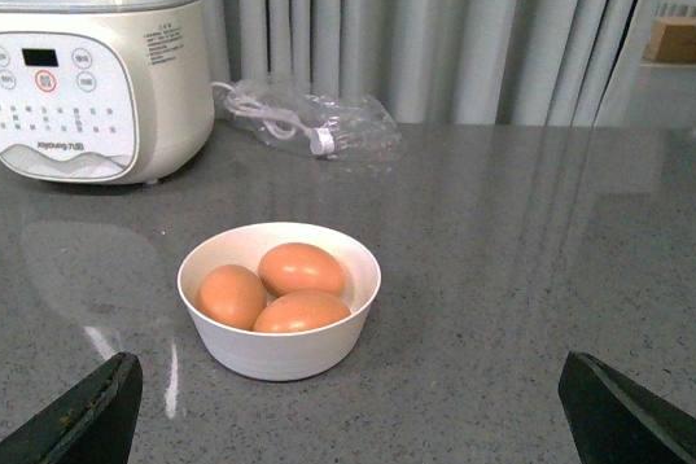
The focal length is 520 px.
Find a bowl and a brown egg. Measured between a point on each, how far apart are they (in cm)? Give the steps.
Bowl: at (305, 354), depth ~ 27.0 cm
Brown egg: at (302, 310), depth ~ 27.7 cm
Gap in the image plane ~ 2.2 cm
Depth gap = 27.7 - 27.0 = 0.7 cm
Distance = sqrt(gap in the image plane**2 + depth gap**2) = sqrt(2.2**2 + 0.7**2) = 2.3 cm
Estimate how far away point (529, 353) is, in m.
0.311
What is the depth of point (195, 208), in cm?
48.1
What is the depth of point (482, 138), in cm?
66.5
